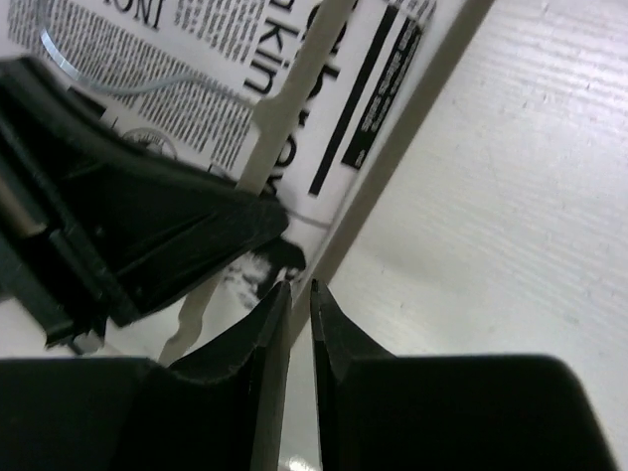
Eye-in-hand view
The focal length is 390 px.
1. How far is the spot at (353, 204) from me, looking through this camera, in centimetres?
20.9 cm
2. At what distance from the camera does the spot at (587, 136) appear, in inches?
6.7 in
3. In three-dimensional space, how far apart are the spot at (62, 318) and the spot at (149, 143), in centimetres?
11.9 cm
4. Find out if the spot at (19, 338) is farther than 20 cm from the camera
Yes
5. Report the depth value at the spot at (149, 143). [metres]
0.221 m
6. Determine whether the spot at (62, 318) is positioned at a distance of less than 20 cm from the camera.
Yes
